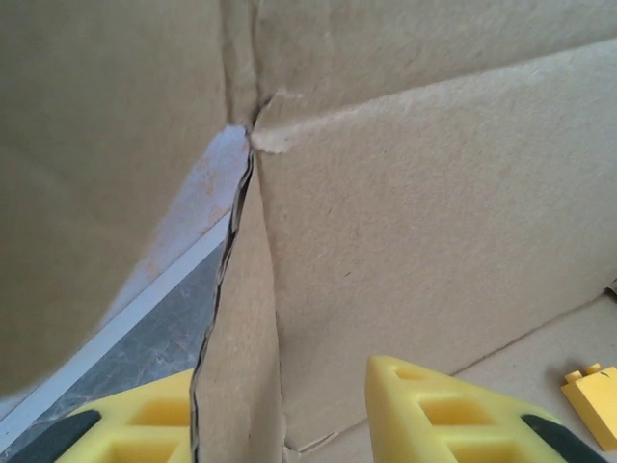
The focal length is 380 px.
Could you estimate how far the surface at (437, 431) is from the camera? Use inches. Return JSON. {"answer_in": 2.3}
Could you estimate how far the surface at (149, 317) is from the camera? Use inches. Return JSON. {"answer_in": 10.3}
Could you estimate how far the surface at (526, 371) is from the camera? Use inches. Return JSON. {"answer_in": 9.8}
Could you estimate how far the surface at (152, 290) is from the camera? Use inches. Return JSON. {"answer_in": 10.9}
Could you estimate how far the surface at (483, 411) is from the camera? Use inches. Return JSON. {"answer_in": 2.6}
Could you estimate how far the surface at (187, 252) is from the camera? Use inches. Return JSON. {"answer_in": 11.7}
